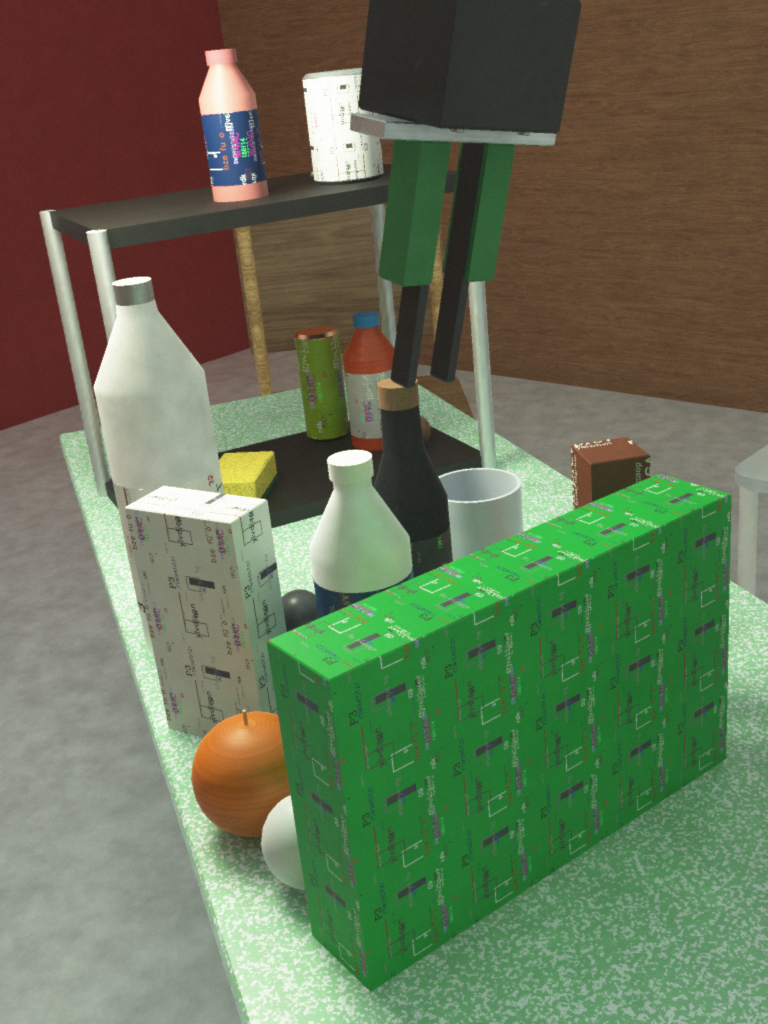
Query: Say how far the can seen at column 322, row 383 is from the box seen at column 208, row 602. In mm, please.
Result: around 621 mm
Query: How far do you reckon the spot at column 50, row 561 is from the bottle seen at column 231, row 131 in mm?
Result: around 1959 mm
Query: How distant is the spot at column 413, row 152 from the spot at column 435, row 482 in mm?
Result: around 460 mm
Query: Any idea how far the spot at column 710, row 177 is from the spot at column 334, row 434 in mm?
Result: around 2282 mm
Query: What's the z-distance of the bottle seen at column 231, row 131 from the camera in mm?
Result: around 1118 mm
